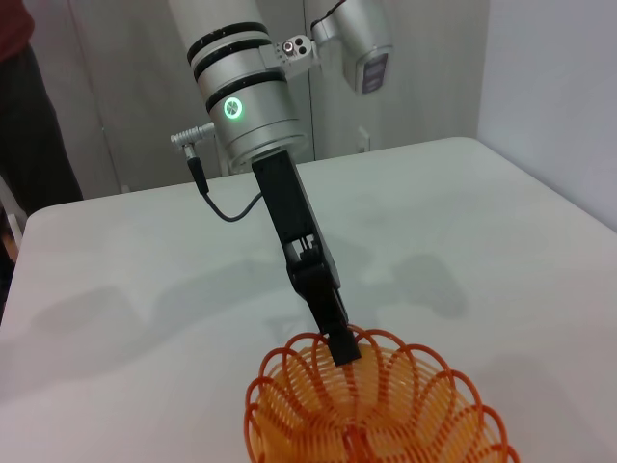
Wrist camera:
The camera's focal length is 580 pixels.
**Question:** Let me know the depth of the spot at pixel x=193, y=432.
**Answer:** around 40.7 centimetres

**Question:** Distance between the spot at pixel x=193, y=432 and the spot at pixel x=247, y=359 please
**Answer:** around 7.6 centimetres

**Question:** Give me the difference in range between the spot at pixel x=437, y=105 and the spot at pixel x=93, y=376, the first being farther.
**Answer:** around 63.5 centimetres

**Question:** At what distance from the camera does the spot at pixel x=570, y=343 appear?
**Answer:** around 47.0 centimetres

**Question:** What's the depth of the spot at pixel x=159, y=124 in this frame?
**Answer:** around 169.9 centimetres

**Question:** What's the camera's distance to the spot at pixel x=43, y=378?
**Answer:** around 45.7 centimetres

**Question:** please estimate depth for the spot at pixel x=247, y=359
**Answer:** around 46.6 centimetres

